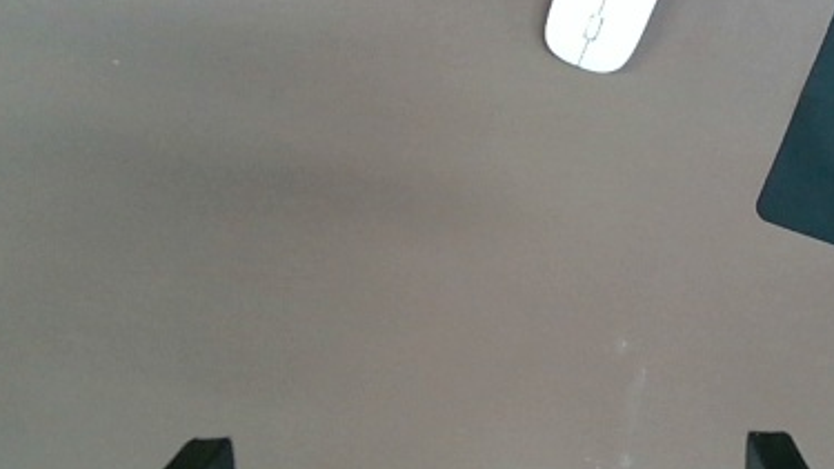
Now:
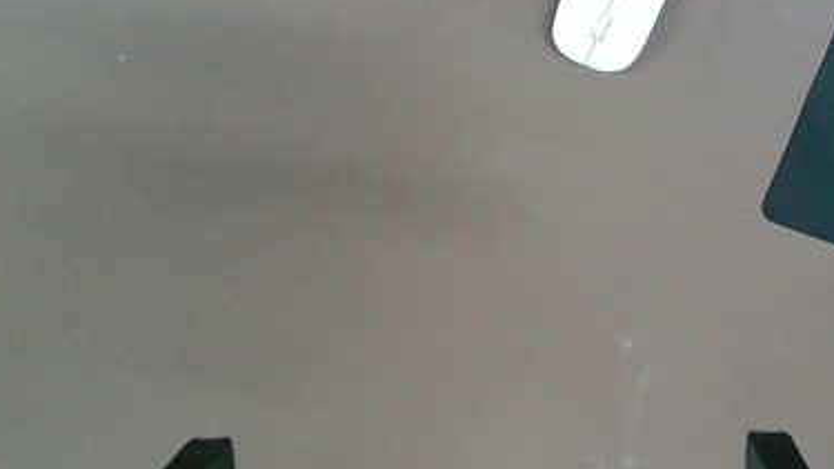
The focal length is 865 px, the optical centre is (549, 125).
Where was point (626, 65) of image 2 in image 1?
[618, 66]
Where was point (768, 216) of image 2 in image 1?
[762, 216]
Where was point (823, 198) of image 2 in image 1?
[818, 197]
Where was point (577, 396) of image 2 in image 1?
[573, 397]
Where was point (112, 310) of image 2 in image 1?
[108, 313]
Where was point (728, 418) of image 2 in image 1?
[725, 419]
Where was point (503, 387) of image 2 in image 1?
[500, 388]
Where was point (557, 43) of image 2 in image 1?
[550, 44]
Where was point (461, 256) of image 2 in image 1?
[456, 258]
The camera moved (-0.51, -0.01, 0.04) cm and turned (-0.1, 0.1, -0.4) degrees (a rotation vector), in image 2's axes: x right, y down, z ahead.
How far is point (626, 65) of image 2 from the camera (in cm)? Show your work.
In image 1: (618, 66)
Lens distortion: small
With the camera's turn undone = (618, 66) rotated by (0.1, -0.1, 0.4) degrees = (617, 65)
Shift in x = 617 - 626 = -9 px, too small to triangulate
Estimated depth ≈ 52.9 cm
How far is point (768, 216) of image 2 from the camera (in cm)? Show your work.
In image 1: (762, 216)
Lens distortion: small
With the camera's turn undone = (762, 216) rotated by (0.1, -0.1, 0.4) degrees = (760, 216)
Shift in x = 760 - 768 = -8 px, too small to triangulate
Estimated depth ≈ 55.4 cm
